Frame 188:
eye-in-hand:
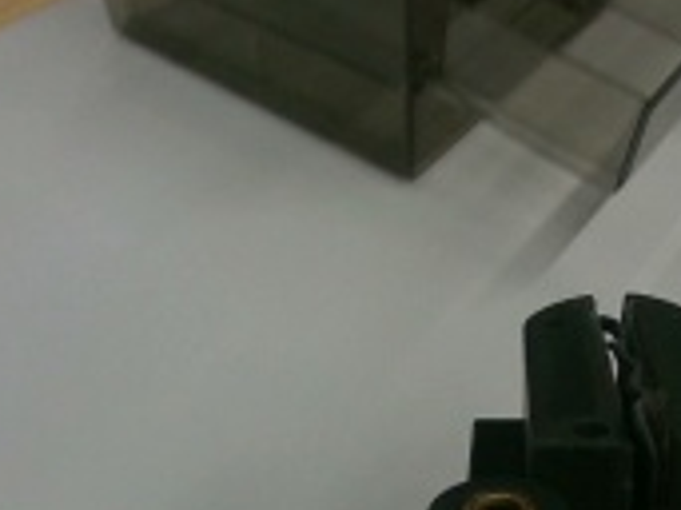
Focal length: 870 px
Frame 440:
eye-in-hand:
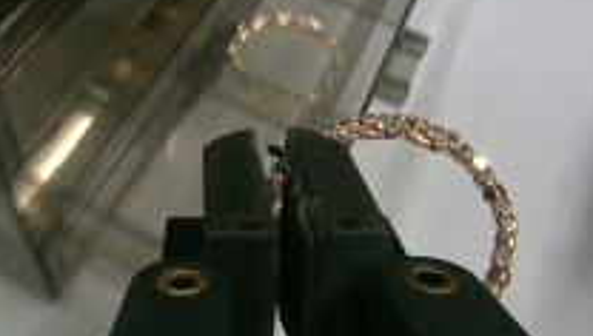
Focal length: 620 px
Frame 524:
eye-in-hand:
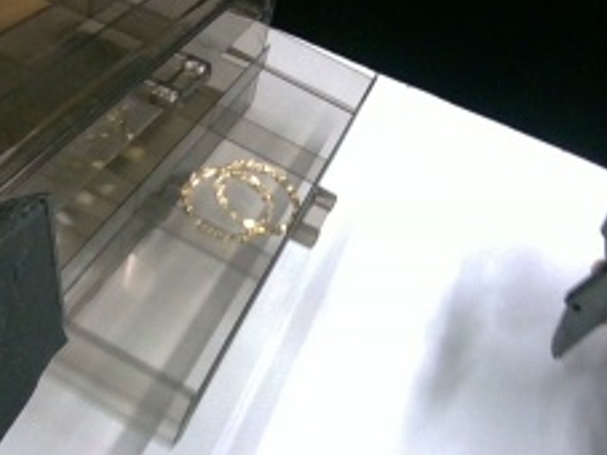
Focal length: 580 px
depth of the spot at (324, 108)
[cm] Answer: ~39.9 centimeters
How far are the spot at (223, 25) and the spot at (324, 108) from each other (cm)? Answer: ~14.0 centimeters
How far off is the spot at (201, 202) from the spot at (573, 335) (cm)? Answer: ~18.8 centimeters
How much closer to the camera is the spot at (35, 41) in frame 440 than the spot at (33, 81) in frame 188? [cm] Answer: 19.7 centimeters
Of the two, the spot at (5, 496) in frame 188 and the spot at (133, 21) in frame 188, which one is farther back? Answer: the spot at (133, 21) in frame 188
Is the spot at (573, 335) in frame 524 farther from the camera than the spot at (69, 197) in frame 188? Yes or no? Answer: no
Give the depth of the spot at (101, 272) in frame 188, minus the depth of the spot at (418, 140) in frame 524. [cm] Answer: -13.4 centimeters
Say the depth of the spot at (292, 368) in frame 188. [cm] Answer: ~24.1 centimeters
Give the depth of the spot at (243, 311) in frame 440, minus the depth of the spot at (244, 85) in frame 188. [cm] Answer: -23.6 centimeters
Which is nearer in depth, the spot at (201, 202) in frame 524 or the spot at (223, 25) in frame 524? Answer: the spot at (223, 25) in frame 524
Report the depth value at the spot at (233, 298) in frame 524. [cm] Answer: ~28.1 centimeters
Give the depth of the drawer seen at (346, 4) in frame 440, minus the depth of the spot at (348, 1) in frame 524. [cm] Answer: -42.3 centimeters
